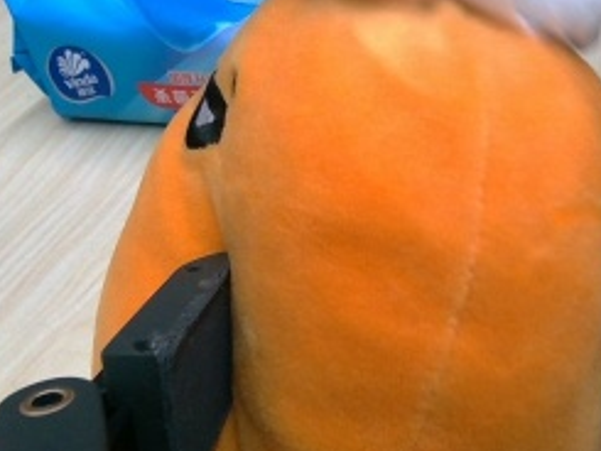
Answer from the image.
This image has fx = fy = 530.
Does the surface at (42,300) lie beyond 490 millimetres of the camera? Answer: No.
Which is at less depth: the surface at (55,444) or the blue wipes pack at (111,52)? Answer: The surface at (55,444).
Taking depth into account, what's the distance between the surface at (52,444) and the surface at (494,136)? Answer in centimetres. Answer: About 6.0 centimetres.
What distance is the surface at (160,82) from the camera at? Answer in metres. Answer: About 0.255 metres.
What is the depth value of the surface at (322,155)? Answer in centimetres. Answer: About 7.0 centimetres.
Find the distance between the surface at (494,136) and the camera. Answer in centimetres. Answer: About 6.6 centimetres.
